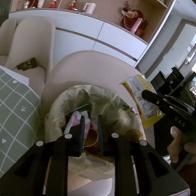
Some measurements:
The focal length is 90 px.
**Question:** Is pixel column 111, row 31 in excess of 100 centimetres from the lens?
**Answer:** No.

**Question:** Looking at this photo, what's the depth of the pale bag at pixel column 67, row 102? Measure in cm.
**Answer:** 21.6 centimetres.

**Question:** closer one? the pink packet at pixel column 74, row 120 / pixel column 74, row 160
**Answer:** Pixel column 74, row 160.

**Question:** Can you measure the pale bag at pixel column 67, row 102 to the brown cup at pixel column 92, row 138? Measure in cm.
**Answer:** 12.5 centimetres.

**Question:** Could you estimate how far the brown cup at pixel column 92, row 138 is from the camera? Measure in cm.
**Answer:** 25.1 centimetres.

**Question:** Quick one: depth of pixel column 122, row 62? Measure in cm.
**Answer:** 26.6 centimetres.

